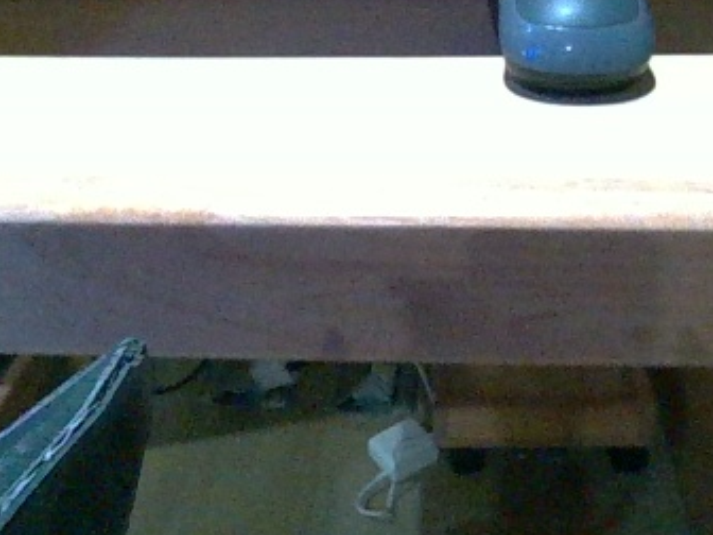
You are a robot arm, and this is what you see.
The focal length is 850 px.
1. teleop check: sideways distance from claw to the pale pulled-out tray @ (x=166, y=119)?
9.5 cm left
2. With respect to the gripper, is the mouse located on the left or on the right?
right
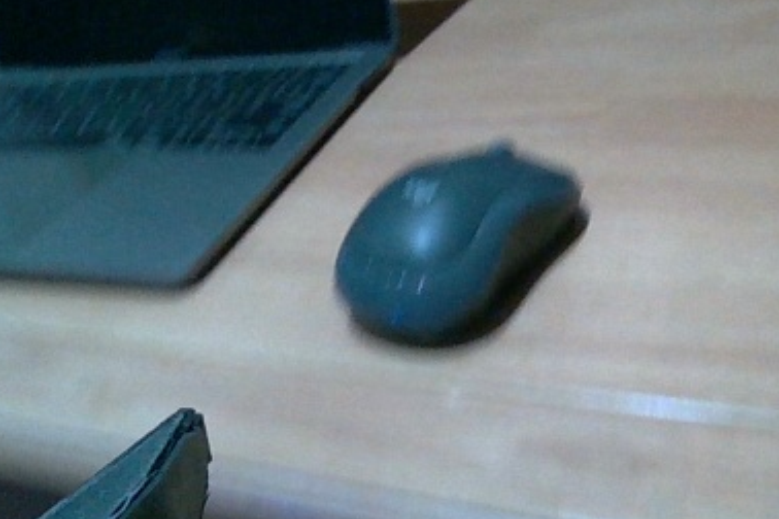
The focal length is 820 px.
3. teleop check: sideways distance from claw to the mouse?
1.4 cm left
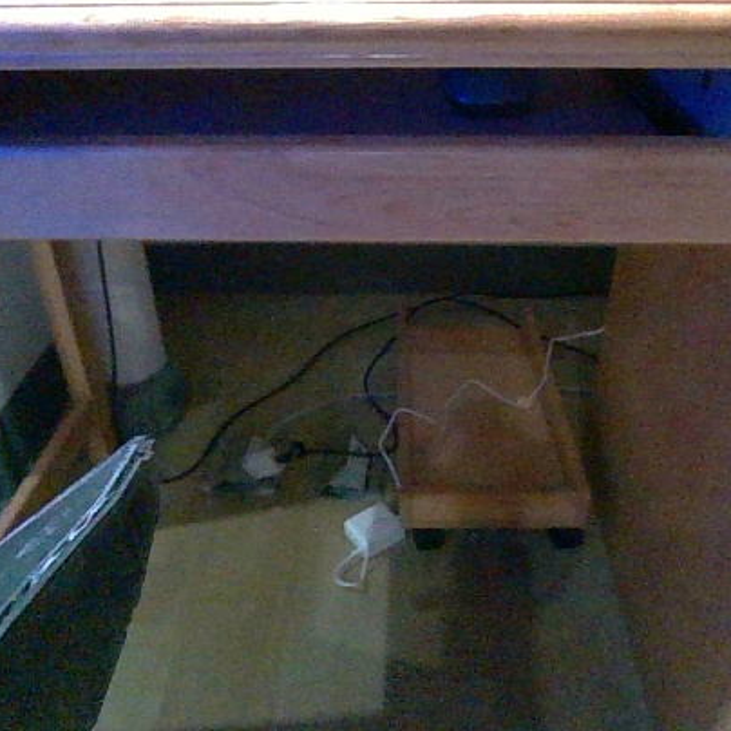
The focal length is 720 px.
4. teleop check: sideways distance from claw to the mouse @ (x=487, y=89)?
3.7 cm right
